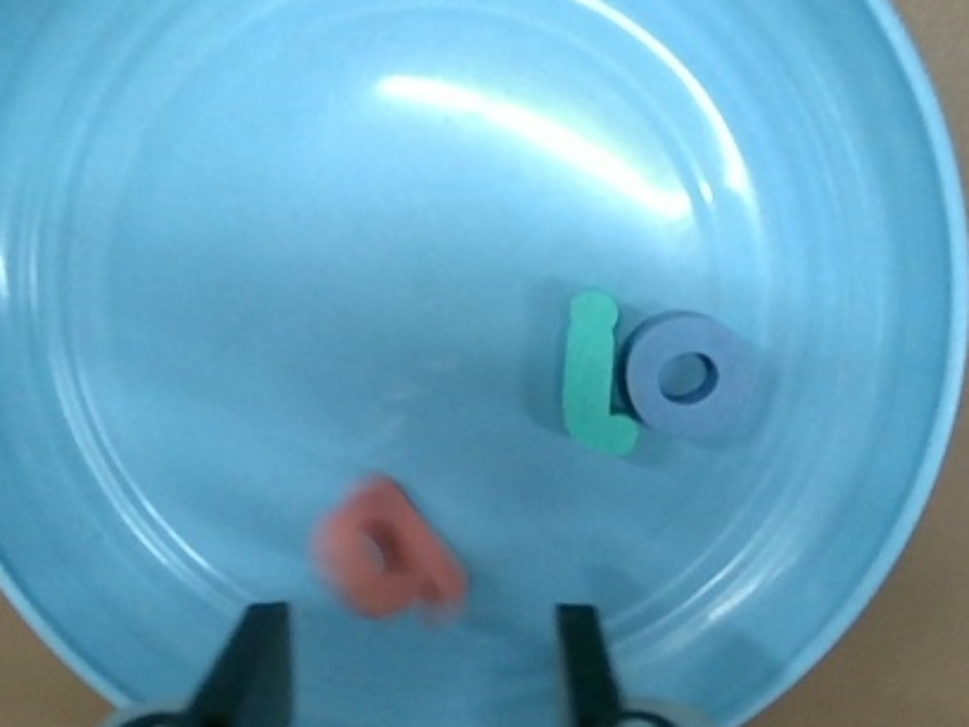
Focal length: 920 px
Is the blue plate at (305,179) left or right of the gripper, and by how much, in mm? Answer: I'd say 25 millimetres left.
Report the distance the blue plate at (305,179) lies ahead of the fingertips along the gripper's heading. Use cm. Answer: About 2.9 centimetres.
